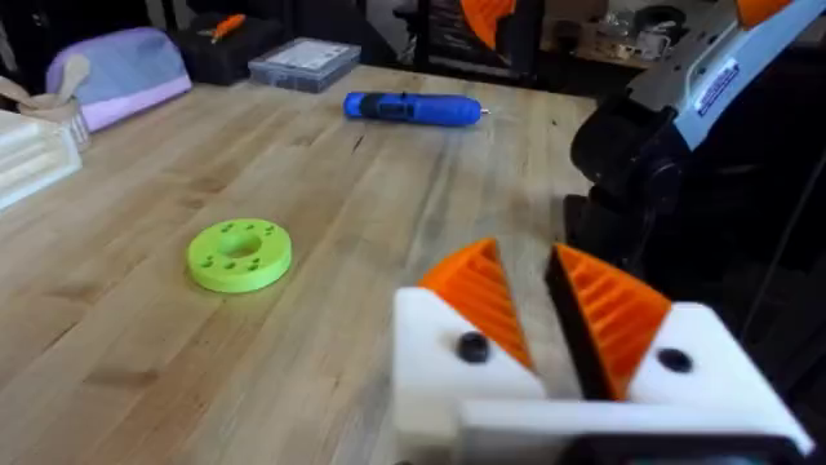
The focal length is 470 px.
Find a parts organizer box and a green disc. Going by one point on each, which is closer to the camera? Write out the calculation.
Parts organizer box: pixel (306, 58), depth ≈ 82.4 cm
Green disc: pixel (241, 253), depth ≈ 43.1 cm
Comparison: 43.1 < 82.4
Closer: green disc
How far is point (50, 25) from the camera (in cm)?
166.4
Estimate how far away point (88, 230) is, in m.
0.455
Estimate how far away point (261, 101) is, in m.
0.744
